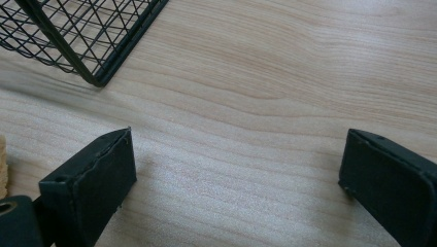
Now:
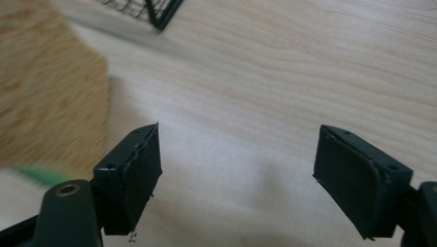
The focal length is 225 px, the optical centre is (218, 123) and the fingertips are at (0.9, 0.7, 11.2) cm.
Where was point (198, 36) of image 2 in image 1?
[153, 90]
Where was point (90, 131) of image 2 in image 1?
out of view
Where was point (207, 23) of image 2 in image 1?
[166, 71]
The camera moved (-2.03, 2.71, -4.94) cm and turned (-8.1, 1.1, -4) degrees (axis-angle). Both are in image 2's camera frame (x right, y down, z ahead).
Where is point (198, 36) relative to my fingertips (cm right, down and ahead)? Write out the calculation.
Same point in image 1: (153, 90)
Lens distortion: small
With the camera's turn undone = (153, 90) rotated by (8.1, -1.1, 4) degrees = (150, 51)
Parallax in x = 150 - 198 = -48 px
Pixels from centre = 150 - 218 = -68 px
Depth = (focal length * move right - pixels from centre * move ahead) / parallax = (225 * (-2.03) - (-68) * (-4.94)) / (-48) = (-456.75 - 335.92) / (-48) = -792.67 / (-48) = 16.5 cm
Right of the camera = (x - centre x) * depth / focal length = (198 - 218) * 16.5 / 225 = -1.5 cm
Down from the camera = (y - centre y) * depth / focal length = (36 - 123) * 16.5 / 225 = -6.4 cm
Offset = (right, down, depth) - fingertips = (-1.5, -6.4, 16.5) - (0.9, 0.7, 11.2) = (-2.4, -7.1, 5.3) cm
Between the fingers? no
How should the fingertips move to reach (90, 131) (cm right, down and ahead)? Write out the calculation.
Same point in image 1: out of view, so can't triangulate
Estimated depth: about 12.1 cm
Right of the camera = (x - centre x) * depth / focal length = (90 - 218) * 12.1 / 225 = -6.9 cm
Down from the camera = (y - centre y) * depth / focal length = (131 - 123) * 12.1 / 225 = 0.4 cm
Offset = (right, down, depth) - fingertips = (-6.9, 0.4, 12.1) - (0.9, 0.7, 11.2) = (-7.8, -0.3, 0.9) cm
Between the fingers? no
